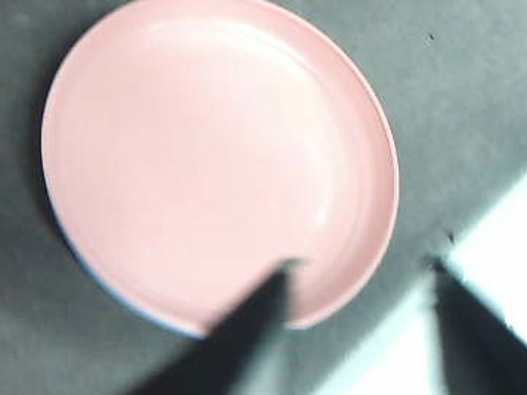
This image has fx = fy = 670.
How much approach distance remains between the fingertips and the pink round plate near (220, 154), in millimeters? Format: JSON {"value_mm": 254}
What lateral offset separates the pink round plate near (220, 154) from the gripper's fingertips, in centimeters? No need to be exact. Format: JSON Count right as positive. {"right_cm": -8}
